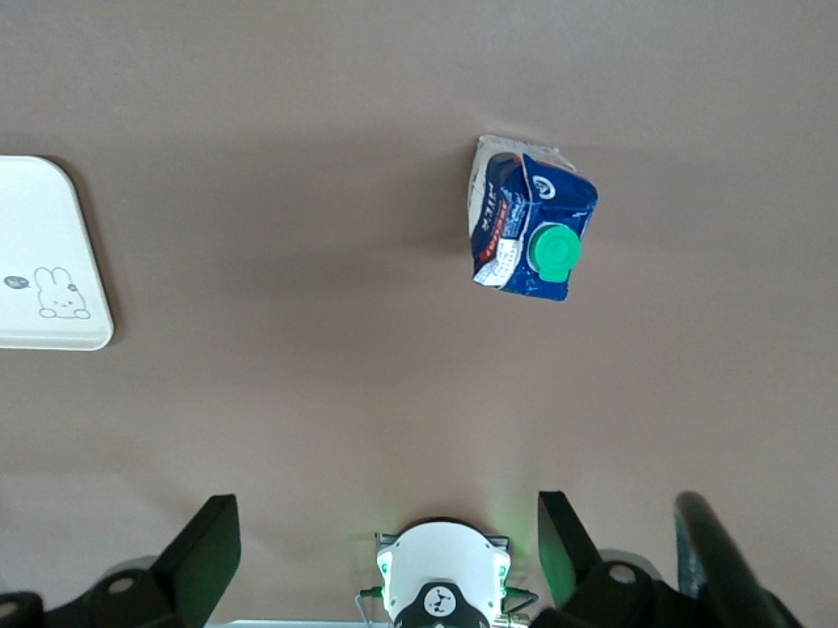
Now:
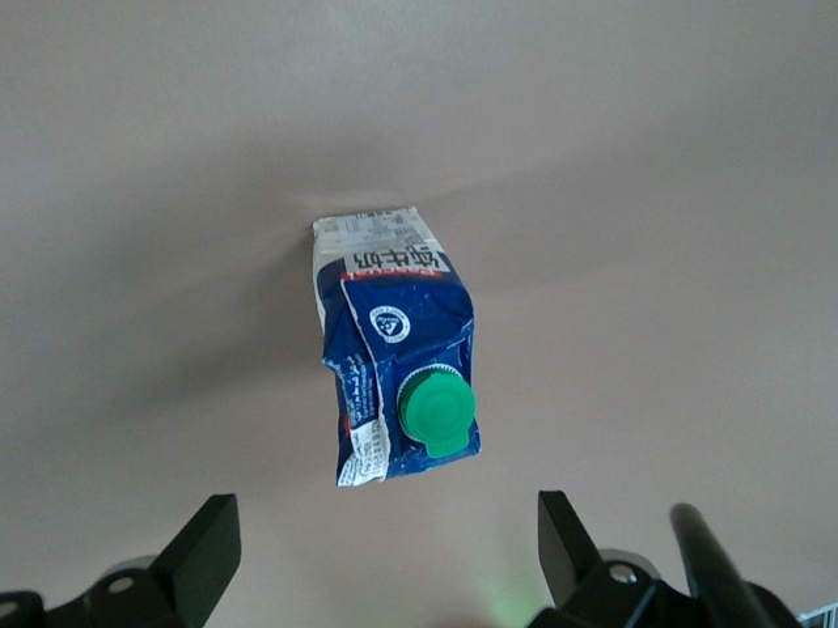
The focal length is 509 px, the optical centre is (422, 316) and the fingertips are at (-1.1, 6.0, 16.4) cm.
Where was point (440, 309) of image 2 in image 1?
[576, 191]
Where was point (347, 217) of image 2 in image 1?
[507, 139]
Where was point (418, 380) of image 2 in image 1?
[549, 226]
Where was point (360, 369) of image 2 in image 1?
[521, 201]
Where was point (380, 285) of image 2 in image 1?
[542, 166]
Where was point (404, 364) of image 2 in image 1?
[546, 211]
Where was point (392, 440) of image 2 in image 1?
[520, 259]
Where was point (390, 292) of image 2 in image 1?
[548, 171]
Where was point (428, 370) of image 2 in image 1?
[557, 225]
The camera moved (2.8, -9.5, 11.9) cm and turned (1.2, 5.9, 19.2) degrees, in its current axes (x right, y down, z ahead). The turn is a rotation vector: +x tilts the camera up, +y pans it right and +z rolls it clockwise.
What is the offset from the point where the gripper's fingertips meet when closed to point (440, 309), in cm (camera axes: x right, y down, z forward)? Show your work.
Same point in image 1: (576, 191)
Lens distortion: small
Corrected for the turn = (576, 191) rotated by (-1.2, -5.9, -19.2) degrees = (474, 171)
Shift in y = 171 - 309 = -138 px
Pixels from centre = 171 - 316 = -145 px
Depth = (focal length * move down - pixels from centre * move ahead) / shift = (509 * (-9.5) - (-145) * 11.9) / (-138) = (-4835.5 - (-1725.5)) / (-138) = -3110 / (-138) = 22.5 cm
Right of the camera = (x - centre x) * depth / focal length = (440 - 422) * 22.5 / 509 = 0.8 cm
Down from the camera = (y - centre y) * depth / focal length = (309 - 316) * 22.5 / 509 = -0.3 cm
Offset = (right, down, depth) - fingertips = (0.8, -0.3, 22.5) - (-1.1, 6.0, 16.4) = (1.9, -6.3, 6.1) cm
Would the fingertips close on that exact spot? no
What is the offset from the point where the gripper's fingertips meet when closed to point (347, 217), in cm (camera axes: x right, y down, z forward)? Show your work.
Same point in image 1: (507, 139)
Lens distortion: small
Corrected for the turn = (507, 139) rotated by (-1.2, -5.9, -19.2) degrees = (394, 142)
Shift in y = 142 - 217 = -75 px
Pixels from centre = 142 - 316 = -174 px
Depth = (focal length * move down - pixels from centre * move ahead) / shift = (509 * (-9.5) - (-174) * 11.9) / (-75) = (-4835.5 - (-2070.6)) / (-75) = -2764.9 / (-75) = 36.9 cm
Right of the camera = (x - centre x) * depth / focal length = (347 - 422) * 36.9 / 509 = -5.4 cm
Down from the camera = (y - centre y) * depth / focal length = (217 - 316) * 36.9 / 509 = -7.2 cm
Offset = (right, down, depth) - fingertips = (-5.4, -7.2, 36.9) - (-1.1, 6.0, 16.4) = (-4.3, -13.2, 20.5) cm
Would the fingertips close on that exact spot? no
